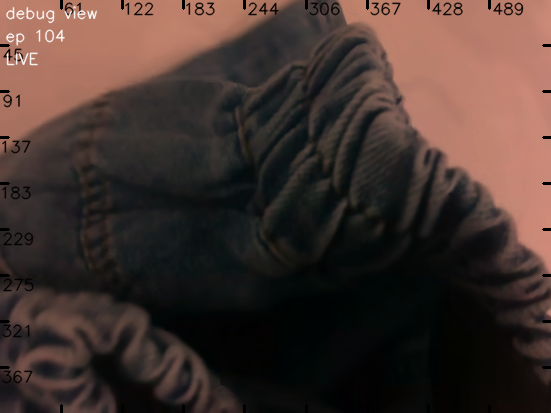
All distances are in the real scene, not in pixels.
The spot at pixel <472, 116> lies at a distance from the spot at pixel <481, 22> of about 6.9 cm.
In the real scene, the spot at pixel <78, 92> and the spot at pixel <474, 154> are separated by 24.3 cm, point to point.
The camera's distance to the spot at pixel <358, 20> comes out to 33.5 cm.
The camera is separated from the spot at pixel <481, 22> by 36.4 cm.
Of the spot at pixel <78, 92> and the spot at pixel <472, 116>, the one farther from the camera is the spot at pixel <472, 116>.
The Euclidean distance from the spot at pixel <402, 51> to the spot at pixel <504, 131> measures 8.9 cm.
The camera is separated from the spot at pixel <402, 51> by 34.2 cm.
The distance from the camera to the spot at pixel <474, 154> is 34.6 cm.
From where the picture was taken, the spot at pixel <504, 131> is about 35.7 cm away.
